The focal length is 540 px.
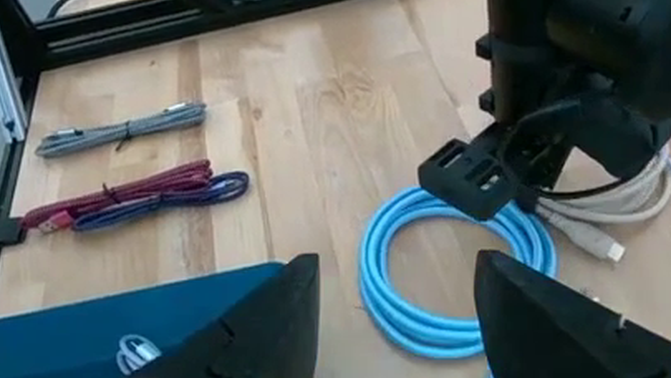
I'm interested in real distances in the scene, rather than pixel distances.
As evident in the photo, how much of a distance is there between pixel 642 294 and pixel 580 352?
0.354 m

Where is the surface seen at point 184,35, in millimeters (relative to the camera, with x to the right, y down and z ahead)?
(-175, -178, 625)

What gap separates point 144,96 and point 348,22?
237mm

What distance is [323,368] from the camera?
1.197ft

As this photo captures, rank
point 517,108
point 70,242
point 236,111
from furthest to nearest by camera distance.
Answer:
point 236,111 > point 70,242 > point 517,108

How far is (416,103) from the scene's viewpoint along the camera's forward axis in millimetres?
510

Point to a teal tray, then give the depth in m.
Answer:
(28, 352), 0.370 m

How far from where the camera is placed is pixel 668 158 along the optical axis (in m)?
0.427

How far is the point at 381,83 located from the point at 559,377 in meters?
0.479

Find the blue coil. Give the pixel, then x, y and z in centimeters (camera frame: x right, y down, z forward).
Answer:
(424, 277), at (6.6, 6.5, 39.6)

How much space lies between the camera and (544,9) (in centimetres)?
27.5

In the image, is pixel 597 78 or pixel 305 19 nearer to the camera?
pixel 597 78

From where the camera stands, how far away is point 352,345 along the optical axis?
0.372 metres

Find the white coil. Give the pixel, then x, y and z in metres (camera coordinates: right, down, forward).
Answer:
[613,218], at (0.208, 0.022, 0.398)

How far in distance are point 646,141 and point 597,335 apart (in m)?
0.259

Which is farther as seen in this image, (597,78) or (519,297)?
(597,78)

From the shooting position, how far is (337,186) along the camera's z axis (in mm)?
460

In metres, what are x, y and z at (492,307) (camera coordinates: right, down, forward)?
(0.028, 0.021, 0.095)

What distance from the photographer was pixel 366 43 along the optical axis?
1.887 feet

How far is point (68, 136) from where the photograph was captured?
52.3cm
